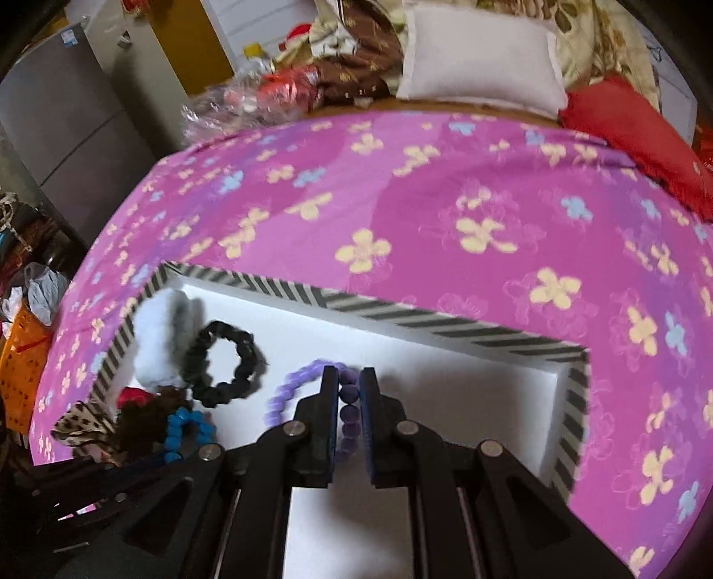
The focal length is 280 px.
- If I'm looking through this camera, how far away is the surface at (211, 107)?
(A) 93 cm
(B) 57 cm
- (B) 57 cm
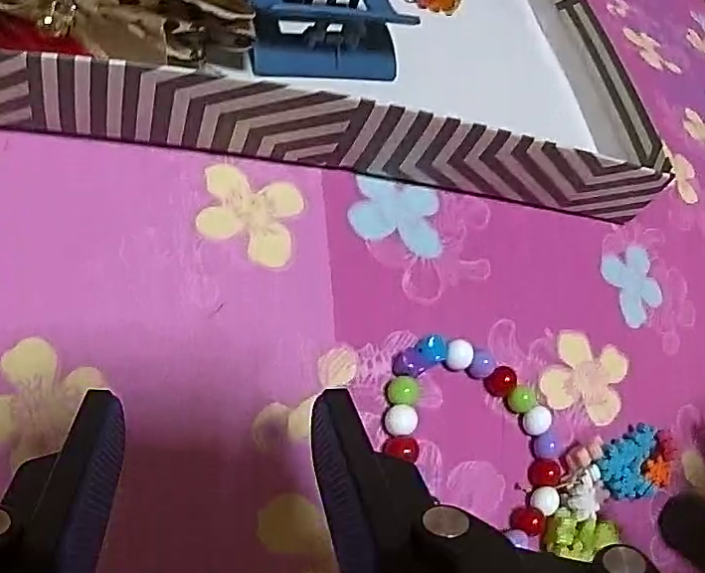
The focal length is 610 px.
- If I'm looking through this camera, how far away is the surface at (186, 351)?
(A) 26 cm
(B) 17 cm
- (B) 17 cm
